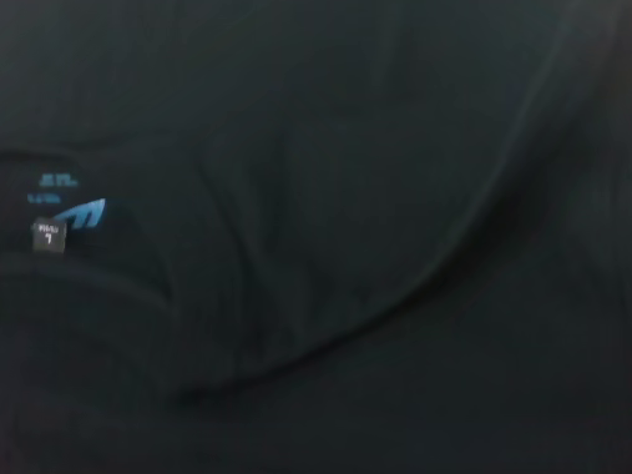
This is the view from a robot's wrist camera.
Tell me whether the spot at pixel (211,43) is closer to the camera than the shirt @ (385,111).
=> nope
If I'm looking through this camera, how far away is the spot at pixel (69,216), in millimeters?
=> 335 mm
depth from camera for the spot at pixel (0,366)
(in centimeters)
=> 31.7 cm
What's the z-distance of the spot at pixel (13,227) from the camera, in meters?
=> 0.347 m
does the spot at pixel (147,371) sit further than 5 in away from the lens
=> yep
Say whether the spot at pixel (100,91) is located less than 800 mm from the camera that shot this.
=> yep
